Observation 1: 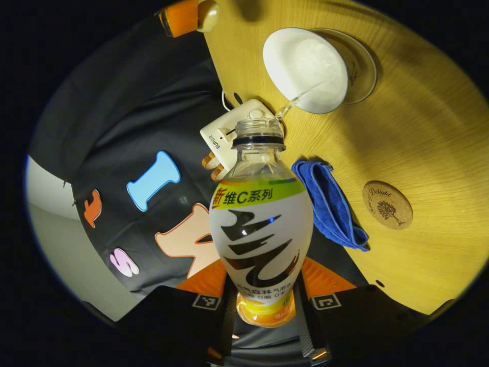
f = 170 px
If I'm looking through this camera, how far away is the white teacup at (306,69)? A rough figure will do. 9 centimeters
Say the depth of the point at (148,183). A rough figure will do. 65 centimeters
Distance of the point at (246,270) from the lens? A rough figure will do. 7 centimeters
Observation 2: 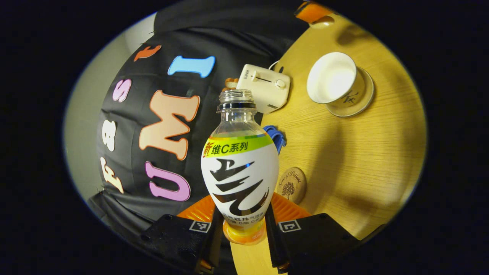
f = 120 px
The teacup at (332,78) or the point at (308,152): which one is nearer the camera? the teacup at (332,78)
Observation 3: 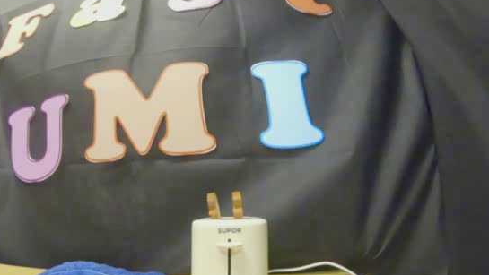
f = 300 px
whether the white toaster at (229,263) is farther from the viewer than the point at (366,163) no
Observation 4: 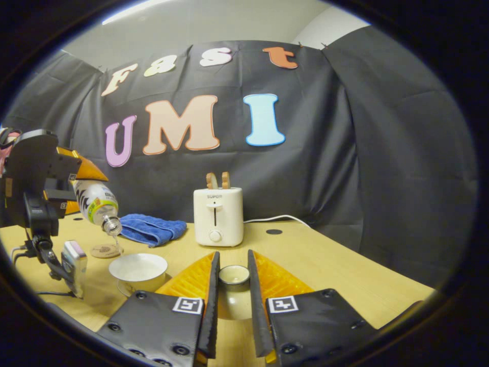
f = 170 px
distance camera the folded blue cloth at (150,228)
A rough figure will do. 45 centimeters
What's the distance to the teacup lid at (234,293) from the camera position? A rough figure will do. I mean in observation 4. 10 centimeters
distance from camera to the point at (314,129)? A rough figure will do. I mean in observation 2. 21 centimeters
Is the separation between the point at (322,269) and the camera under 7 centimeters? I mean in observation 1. no
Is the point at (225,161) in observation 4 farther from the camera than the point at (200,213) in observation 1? yes
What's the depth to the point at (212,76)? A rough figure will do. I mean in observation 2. 59 centimeters
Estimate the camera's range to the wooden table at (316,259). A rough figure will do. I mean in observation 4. 31 centimeters
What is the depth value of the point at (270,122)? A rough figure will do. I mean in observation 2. 49 centimeters
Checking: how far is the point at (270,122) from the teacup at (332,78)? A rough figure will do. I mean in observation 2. 38 centimeters
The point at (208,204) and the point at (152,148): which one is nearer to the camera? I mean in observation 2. the point at (208,204)
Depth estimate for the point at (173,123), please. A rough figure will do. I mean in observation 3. 82 centimeters
